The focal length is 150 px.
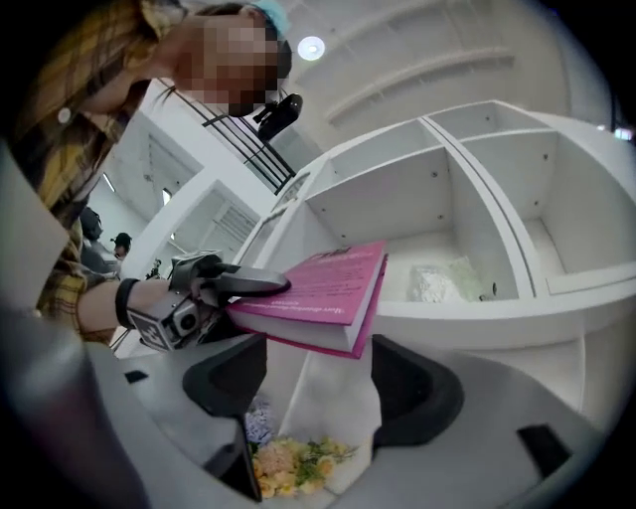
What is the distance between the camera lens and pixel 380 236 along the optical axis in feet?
1.551

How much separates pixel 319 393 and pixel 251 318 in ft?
1.114

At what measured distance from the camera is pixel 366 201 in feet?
1.260

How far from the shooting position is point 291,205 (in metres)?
0.460

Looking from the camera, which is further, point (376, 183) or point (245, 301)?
point (376, 183)

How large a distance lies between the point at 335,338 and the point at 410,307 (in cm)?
8.4

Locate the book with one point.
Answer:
[323, 288]

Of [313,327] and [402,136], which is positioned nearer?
[313,327]

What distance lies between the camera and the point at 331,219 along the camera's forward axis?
48.4 centimetres

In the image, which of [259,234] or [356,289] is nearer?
[356,289]

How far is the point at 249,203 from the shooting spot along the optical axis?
174.2 cm

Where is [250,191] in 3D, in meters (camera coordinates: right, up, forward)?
(-0.860, 0.829, 1.751)

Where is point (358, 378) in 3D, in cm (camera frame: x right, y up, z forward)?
(9.4, -28.6, 28.7)

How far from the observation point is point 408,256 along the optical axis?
389mm

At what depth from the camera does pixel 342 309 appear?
0.098 m

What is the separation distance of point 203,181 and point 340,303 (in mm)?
2069

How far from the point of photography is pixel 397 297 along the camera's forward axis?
0.348 m

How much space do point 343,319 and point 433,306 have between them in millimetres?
98
